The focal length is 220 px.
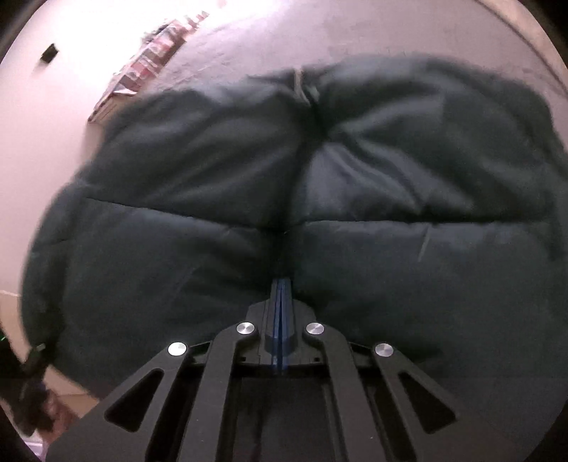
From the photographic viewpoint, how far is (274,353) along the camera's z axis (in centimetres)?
7.1

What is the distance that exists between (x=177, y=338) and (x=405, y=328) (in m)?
0.120

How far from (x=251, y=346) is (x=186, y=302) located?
0.064m

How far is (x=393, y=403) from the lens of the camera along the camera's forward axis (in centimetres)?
4.5

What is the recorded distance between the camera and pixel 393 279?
0.308ft

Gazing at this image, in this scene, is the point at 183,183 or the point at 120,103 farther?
the point at 120,103

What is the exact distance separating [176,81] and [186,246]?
1.626 feet

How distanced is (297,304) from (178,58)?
2.563ft

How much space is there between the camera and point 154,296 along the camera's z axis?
11.4cm

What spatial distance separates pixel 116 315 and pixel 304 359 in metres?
0.116

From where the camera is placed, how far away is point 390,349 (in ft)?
0.216

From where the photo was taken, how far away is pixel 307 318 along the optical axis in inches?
3.55

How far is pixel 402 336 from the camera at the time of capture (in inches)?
3.35

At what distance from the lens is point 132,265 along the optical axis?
0.115 m

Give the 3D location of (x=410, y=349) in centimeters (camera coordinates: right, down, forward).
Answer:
(5.7, 5.1, 8.1)

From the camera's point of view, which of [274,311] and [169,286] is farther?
[169,286]

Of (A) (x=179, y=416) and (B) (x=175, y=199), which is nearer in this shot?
(A) (x=179, y=416)

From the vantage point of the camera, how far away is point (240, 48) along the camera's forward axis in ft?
1.055

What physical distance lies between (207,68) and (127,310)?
1.494 feet

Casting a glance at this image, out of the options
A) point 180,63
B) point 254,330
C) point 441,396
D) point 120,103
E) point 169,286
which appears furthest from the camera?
point 120,103

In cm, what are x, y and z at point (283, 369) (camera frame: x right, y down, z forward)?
(-0.1, 4.5, 6.8)

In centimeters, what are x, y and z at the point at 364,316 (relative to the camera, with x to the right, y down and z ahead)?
(3.9, 3.9, 10.0)

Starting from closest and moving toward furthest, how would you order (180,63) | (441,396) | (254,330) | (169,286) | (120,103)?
(441,396) < (254,330) < (169,286) < (180,63) < (120,103)
